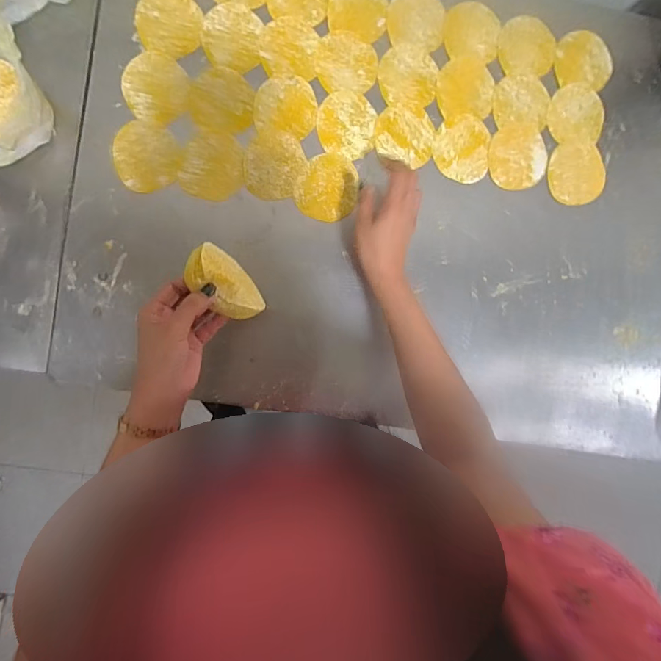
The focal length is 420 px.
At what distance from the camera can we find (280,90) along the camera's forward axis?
1.729ft

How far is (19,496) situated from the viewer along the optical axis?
1227 mm

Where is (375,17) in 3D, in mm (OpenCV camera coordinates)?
(58, -402, 534)

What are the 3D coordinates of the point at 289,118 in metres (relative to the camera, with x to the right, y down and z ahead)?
(-0.052, -0.270, 0.529)

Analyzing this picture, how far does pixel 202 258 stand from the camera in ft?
1.238

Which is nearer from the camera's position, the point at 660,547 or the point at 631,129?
the point at 631,129

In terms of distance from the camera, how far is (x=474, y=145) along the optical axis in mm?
550

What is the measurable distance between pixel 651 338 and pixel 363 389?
408 mm

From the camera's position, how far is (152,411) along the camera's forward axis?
1.214ft

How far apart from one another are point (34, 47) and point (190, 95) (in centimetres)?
19.0

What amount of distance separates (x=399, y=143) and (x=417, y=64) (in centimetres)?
10.6

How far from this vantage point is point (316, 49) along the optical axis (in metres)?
0.529

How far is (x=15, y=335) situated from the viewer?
513 millimetres

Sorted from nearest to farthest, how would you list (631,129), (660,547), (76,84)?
(76,84) → (631,129) → (660,547)

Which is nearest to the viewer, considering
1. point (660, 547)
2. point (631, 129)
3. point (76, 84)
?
point (76, 84)

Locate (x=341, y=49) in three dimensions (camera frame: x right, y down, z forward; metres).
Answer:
(0.015, -0.359, 0.531)

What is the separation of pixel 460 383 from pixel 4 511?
4.706ft

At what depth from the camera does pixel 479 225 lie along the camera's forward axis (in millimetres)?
553

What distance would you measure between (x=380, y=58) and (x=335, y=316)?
1.109ft

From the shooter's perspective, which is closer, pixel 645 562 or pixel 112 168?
pixel 112 168

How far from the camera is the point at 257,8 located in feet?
1.703

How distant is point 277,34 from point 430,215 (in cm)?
29.9
